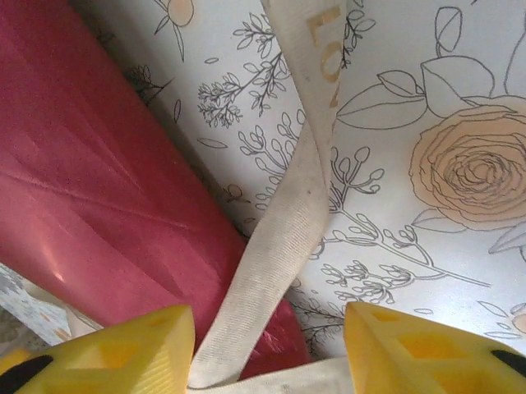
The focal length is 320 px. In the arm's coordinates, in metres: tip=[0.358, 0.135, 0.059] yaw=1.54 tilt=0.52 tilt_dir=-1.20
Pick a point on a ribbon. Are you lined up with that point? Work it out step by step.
Ribbon: pixel (301, 188)
Spot straight below the gripper: (313, 241)
Gap right in the image: about -0.007 m
Gap up in the image: about 0.020 m
Image right, in the arm's axes = (cos(yaw), sin(yaw)) = (cos(1.54), sin(1.54)) = (0.031, 1.000)
Image up, in the arm's axes = (-sin(yaw), cos(yaw)) = (-1.000, 0.031)
Move = gap right * image right + gap up * image up = -0.007 * (0.031, 1.000) + 0.020 * (-1.000, 0.031) = (-0.020, -0.006) m
Target = tip + move = (0.358, 0.135) + (-0.020, -0.006) = (0.338, 0.129) m
Distance to move = sqrt((-0.020)^2 + (-0.006)^2) = 0.021 m
Lined up (within 0.02 m)? 0.021 >= 0.02, so no
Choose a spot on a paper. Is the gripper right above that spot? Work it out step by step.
Paper: pixel (99, 180)
Spot straight below the gripper: (313, 241)
Gap right in the image: about -0.061 m
Gap up in the image: about 0.029 m
Image right, in the arm's axes = (cos(yaw), sin(yaw)) = (cos(1.54), sin(1.54)) = (0.031, 1.000)
Image up, in the arm's axes = (-sin(yaw), cos(yaw)) = (-1.000, 0.031)
Move = gap right * image right + gap up * image up = -0.061 * (0.031, 1.000) + 0.029 * (-1.000, 0.031) = (-0.031, -0.060) m
Target = tip + move = (0.358, 0.135) + (-0.031, -0.060) = (0.327, 0.075) m
Distance to move = sqrt((-0.031)^2 + (-0.060)^2) = 0.068 m
Lined up (within 0.02 m)? 0.068 >= 0.02, so no
